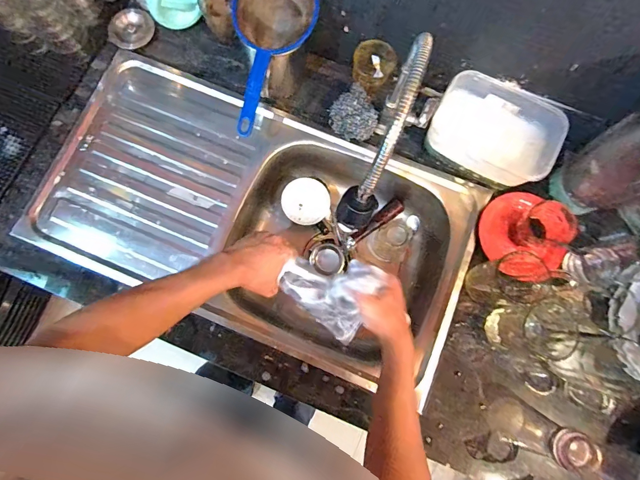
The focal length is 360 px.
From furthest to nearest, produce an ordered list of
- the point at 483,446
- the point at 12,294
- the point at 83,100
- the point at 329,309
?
the point at 12,294 → the point at 83,100 → the point at 483,446 → the point at 329,309

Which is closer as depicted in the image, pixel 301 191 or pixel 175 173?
pixel 175 173

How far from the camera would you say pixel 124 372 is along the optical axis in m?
0.545

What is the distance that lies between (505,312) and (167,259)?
1.868 ft

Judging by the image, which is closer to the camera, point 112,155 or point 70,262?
point 70,262

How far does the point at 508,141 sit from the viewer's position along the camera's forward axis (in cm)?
66.2

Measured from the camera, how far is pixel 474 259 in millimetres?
644

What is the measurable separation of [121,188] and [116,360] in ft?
0.975

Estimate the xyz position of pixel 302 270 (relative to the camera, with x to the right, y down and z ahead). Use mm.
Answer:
(-29, 47, 557)

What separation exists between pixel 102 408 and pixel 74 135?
1.556ft

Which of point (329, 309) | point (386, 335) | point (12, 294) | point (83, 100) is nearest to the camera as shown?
point (386, 335)

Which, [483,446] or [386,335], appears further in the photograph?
[483,446]

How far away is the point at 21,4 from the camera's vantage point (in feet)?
1.883

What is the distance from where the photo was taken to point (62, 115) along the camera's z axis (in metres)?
0.650

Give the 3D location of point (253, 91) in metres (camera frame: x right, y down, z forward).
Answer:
(-0.108, -0.236, 0.570)

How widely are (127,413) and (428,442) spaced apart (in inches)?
18.76

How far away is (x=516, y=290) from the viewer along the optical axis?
60.6 centimetres

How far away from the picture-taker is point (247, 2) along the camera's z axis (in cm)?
58.5

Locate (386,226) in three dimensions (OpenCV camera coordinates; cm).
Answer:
(13.9, -3.0, 78.3)

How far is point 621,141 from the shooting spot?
21.05 inches

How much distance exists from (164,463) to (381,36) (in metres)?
0.799

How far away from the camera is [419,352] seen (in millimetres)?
615

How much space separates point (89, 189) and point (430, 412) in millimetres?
696
